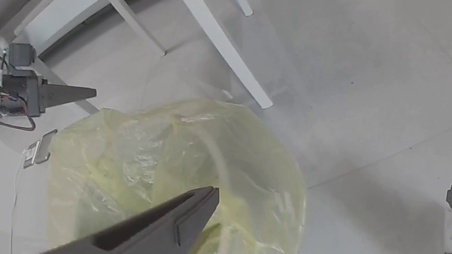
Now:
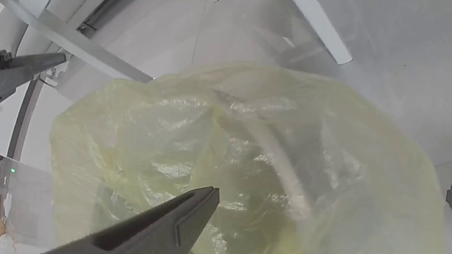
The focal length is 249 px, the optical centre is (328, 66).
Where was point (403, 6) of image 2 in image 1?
[313, 63]
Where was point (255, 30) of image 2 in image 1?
[197, 82]
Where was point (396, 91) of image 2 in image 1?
[305, 127]
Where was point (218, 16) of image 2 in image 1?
[165, 68]
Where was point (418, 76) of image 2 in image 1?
[321, 114]
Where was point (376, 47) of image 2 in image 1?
[291, 94]
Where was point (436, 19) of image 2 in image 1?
[337, 72]
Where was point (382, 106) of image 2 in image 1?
[294, 138]
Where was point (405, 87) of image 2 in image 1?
[311, 123]
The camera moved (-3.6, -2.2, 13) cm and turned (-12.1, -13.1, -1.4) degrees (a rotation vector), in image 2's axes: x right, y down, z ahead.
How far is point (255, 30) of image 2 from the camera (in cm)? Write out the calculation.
Same point in image 1: (197, 82)
Lens distortion: too large to triangulate
Estimated depth ≈ 55.6 cm
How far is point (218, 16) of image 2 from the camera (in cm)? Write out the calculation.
Same point in image 1: (165, 68)
Lens distortion: too large to triangulate
Estimated depth ≈ 65.8 cm
